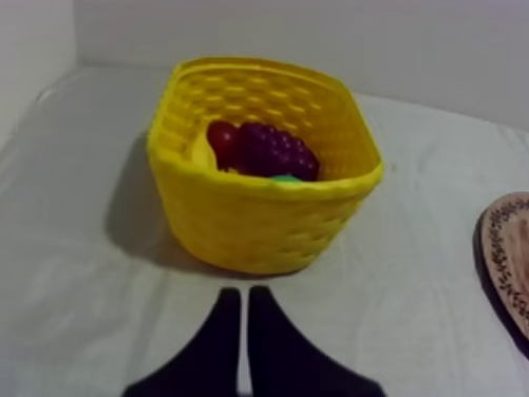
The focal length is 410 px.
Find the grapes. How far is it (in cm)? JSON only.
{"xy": [277, 150], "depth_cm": 42.9}
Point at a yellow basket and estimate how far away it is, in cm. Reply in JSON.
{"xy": [261, 224], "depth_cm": 30.7}
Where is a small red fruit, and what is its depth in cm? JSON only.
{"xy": [222, 138], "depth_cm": 45.2}
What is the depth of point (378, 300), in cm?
35.3
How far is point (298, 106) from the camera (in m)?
0.466
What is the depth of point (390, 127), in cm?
60.9
